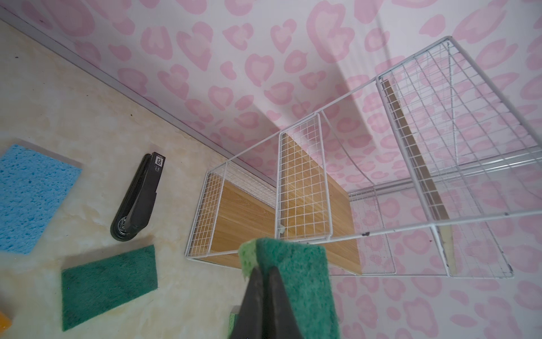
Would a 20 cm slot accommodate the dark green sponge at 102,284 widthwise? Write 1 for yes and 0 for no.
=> 1
